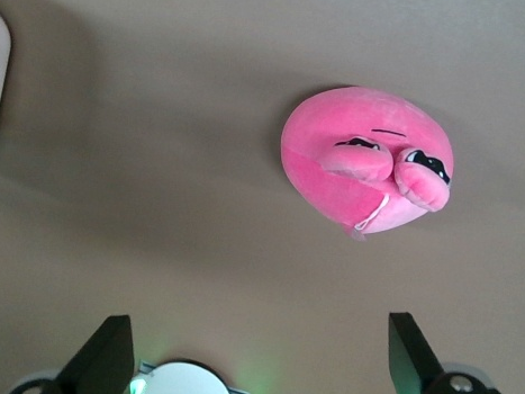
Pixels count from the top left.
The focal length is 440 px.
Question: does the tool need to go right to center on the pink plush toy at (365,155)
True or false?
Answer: True.

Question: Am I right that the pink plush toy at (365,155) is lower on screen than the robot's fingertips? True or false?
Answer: False.

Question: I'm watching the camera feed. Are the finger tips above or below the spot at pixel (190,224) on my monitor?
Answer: Below.

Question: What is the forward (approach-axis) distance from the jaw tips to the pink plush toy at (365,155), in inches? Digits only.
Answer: 8.0

